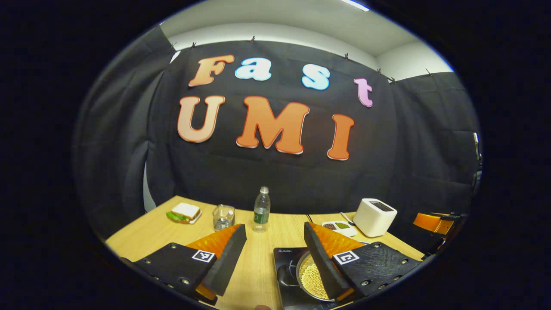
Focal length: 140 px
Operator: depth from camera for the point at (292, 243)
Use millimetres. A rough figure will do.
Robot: 434 mm
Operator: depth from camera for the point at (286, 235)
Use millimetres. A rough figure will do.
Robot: 491 mm
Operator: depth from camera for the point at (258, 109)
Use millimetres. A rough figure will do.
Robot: 691 mm
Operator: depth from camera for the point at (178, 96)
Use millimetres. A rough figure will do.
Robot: 644 mm
